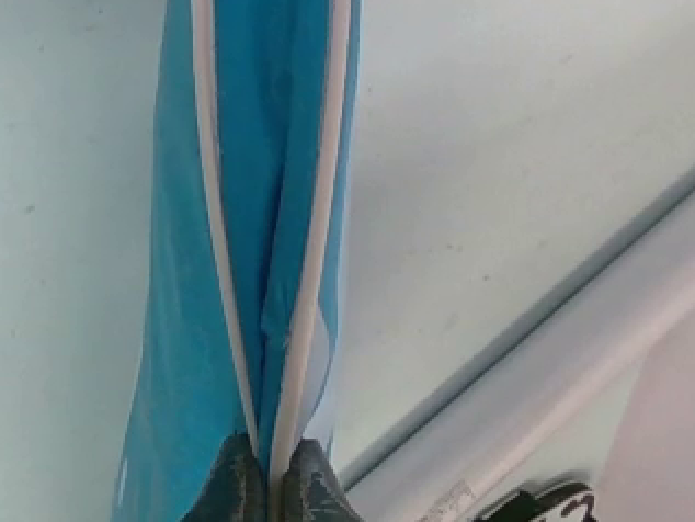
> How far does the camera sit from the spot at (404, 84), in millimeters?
Around 415 mm
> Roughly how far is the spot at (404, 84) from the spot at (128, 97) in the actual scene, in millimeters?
Around 144 mm
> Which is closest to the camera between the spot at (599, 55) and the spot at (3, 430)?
The spot at (3, 430)
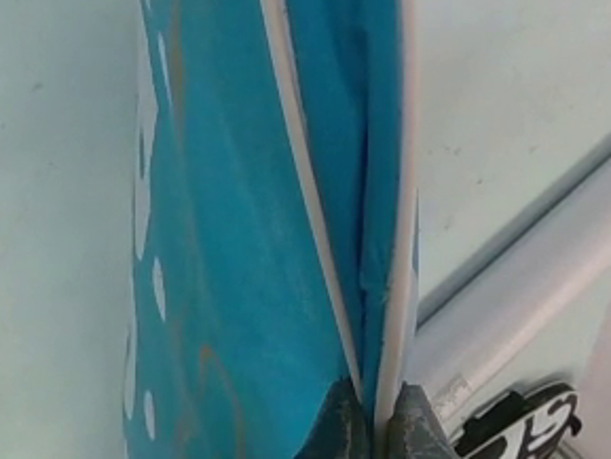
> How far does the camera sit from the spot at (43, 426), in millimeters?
Around 432 mm
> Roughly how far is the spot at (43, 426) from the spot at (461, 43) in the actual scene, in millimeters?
Around 304 mm
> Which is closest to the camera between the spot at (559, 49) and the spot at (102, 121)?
The spot at (102, 121)
